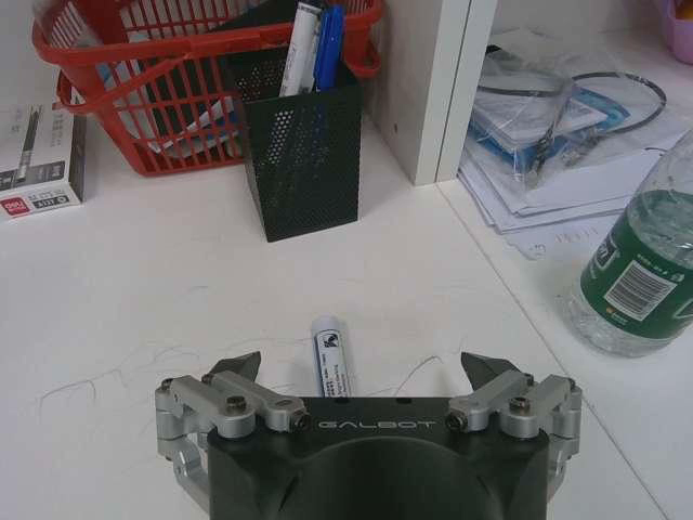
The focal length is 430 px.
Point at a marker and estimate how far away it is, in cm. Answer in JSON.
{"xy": [330, 362], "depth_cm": 23.1}
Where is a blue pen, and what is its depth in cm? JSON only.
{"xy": [328, 43], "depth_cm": 26.6}
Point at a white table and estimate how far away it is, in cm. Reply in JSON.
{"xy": [129, 315], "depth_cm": 27.1}
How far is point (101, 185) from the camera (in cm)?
35.8
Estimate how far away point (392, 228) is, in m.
0.32
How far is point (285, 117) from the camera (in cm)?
24.7
